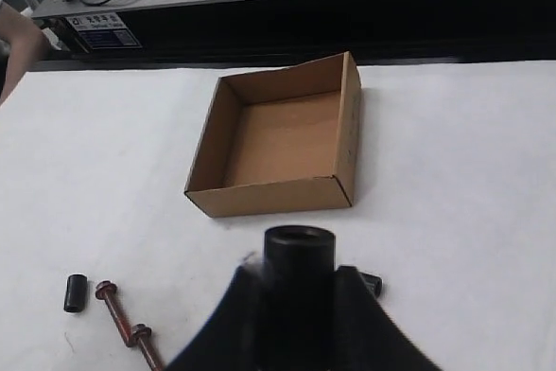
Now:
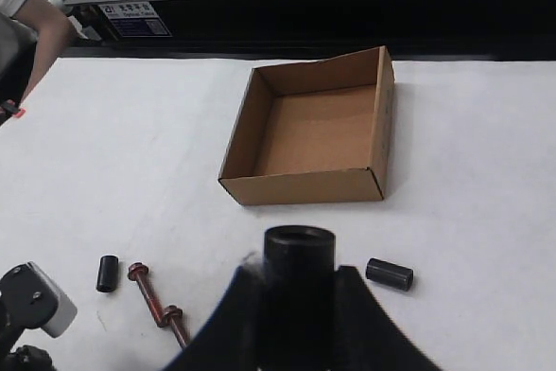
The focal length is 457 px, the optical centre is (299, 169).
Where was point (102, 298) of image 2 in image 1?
[70, 319]
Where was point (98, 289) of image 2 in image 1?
[66, 309]
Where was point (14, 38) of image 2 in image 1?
out of view
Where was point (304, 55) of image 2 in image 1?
[270, 63]
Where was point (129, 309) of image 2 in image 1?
[97, 329]
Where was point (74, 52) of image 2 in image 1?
[44, 66]
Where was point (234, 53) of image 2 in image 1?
[204, 62]
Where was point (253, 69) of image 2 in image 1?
[220, 78]
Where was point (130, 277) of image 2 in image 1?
[97, 296]
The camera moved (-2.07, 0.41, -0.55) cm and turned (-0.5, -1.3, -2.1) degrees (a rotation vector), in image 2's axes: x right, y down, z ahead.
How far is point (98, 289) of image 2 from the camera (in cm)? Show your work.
Same point in image 1: (66, 309)
Lens distortion: small
Corrected for the turn = (66, 309) rotated by (0.5, 1.3, 2.1) degrees = (75, 295)
Shift in x = 75 - 98 = -23 px
Pixels from centre = 75 - 299 = -224 px
Depth = (focal length * move right - pixels from centre * move ahead) / shift = (457 * (-2.07) - (-224) * (-0.55)) / (-23) = (-945.99 - 123.2) / (-23) = -1069.19 / (-23) = 46.5 cm
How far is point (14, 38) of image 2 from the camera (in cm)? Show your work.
Same point in image 1: out of view, so can't triangulate
Estimated depth ≈ 107.2 cm
